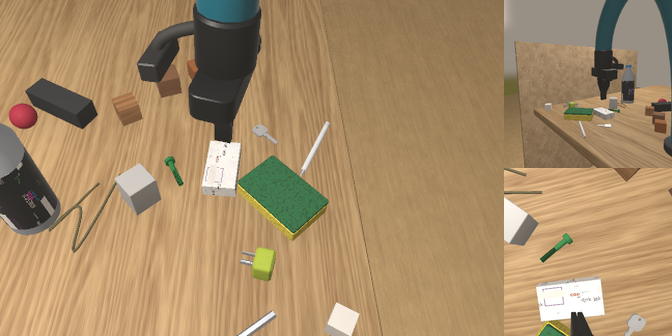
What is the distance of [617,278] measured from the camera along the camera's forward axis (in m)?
0.197

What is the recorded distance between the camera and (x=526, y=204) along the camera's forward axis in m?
0.177

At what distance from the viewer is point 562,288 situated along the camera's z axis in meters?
0.163

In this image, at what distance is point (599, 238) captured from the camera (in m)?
0.193

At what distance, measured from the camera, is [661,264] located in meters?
0.207

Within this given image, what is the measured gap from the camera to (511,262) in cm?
17.3

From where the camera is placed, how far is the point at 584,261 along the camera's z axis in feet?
0.623

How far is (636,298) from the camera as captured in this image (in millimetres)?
202
